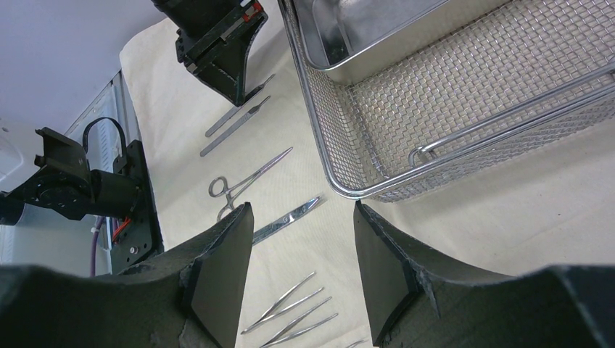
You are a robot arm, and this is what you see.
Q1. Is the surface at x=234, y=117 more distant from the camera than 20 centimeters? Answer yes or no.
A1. yes

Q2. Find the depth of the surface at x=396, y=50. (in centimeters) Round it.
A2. about 28 centimeters

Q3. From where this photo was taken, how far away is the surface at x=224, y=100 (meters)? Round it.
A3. about 0.42 meters

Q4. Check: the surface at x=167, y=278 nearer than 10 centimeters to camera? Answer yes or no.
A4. yes

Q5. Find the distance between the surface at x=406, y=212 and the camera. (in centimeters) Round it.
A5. about 26 centimeters

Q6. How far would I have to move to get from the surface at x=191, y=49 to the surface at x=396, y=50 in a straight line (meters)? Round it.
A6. about 0.19 meters

